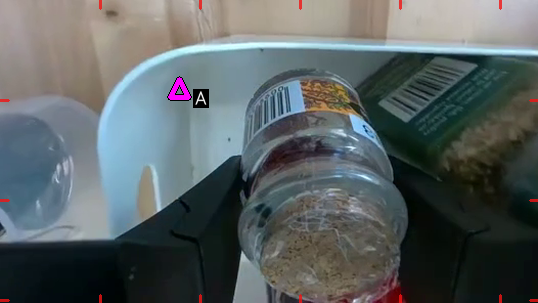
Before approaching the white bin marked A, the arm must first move 58 millimetres to the left and 15 millimetres up.
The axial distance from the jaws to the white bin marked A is 50 millimetres.
